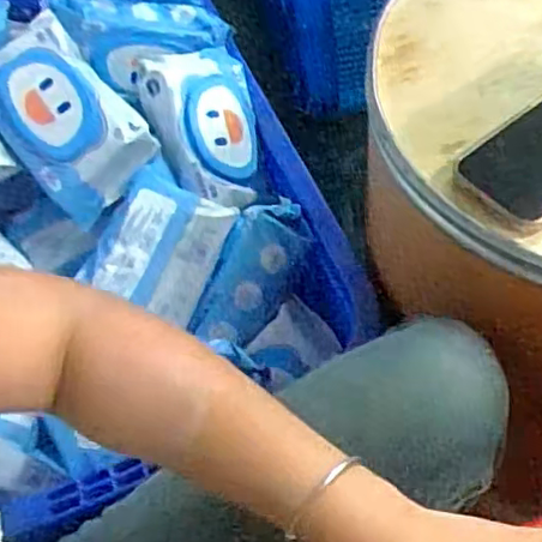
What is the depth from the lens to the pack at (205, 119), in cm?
76.5
